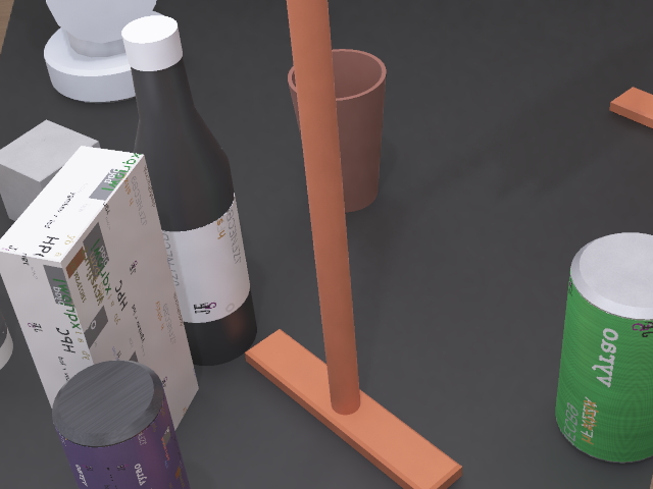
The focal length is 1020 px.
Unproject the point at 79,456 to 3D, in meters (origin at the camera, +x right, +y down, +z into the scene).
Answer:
(-0.114, 0.098, 0.464)

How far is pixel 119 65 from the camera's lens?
2.978 feet

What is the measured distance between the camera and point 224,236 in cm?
60.9

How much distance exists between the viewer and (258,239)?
761 mm

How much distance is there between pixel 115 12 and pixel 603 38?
44.4 cm

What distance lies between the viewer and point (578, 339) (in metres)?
0.542

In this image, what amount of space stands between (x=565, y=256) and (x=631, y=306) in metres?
0.215

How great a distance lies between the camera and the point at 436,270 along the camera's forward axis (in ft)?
2.363

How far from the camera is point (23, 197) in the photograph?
2.515ft

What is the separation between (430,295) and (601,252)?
18.0 cm

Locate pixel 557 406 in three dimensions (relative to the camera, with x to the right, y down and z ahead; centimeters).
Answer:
(13.5, 9.5, 59.9)

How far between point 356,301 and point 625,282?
0.737ft

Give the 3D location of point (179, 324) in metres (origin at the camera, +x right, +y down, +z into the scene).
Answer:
(-0.088, 0.048, 0.606)

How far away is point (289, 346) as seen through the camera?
657mm

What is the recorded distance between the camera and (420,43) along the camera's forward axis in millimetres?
965

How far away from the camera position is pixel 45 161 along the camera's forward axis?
0.756m

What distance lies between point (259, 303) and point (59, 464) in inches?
6.93

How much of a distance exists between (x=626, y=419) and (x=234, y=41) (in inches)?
23.17
